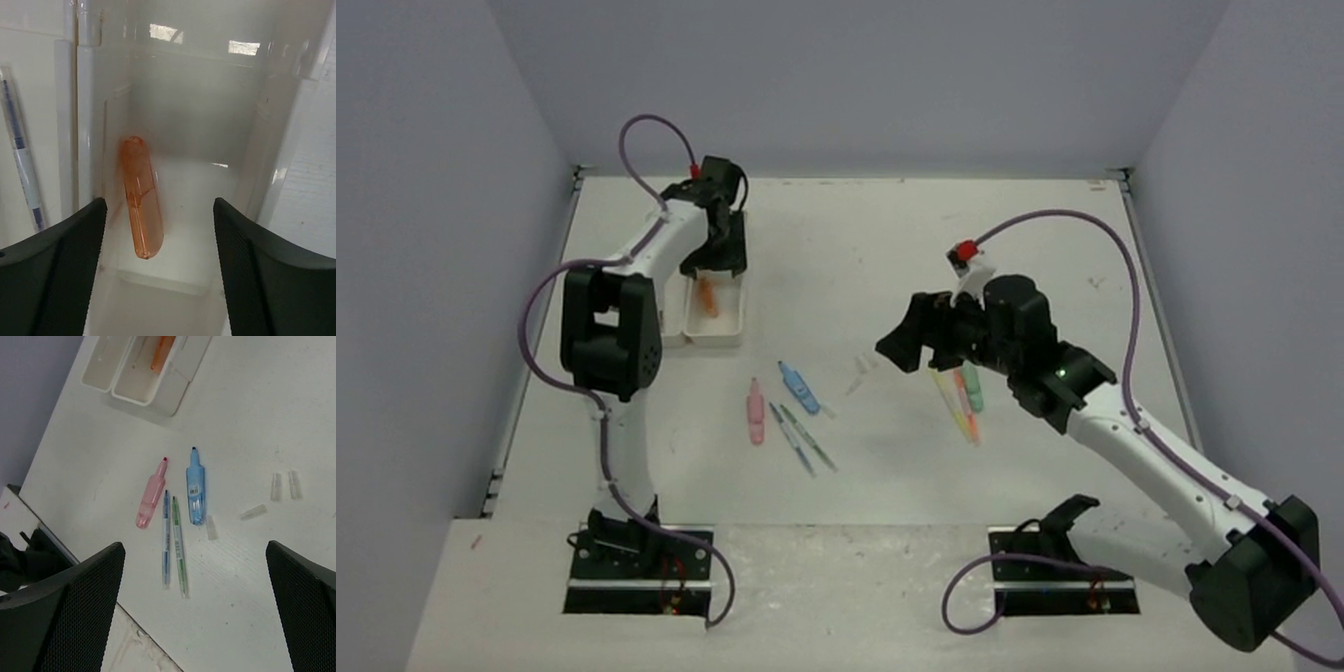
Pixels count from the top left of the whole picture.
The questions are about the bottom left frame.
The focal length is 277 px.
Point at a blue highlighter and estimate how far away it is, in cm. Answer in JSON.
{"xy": [195, 486], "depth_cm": 37.9}
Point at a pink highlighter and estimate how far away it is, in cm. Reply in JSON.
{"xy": [150, 502], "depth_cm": 42.1}
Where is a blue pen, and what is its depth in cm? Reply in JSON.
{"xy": [165, 540], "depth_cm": 40.0}
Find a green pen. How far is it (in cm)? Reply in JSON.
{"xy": [179, 549], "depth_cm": 38.5}
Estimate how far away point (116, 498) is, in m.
0.477
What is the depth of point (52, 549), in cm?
52.9
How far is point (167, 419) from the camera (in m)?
0.445
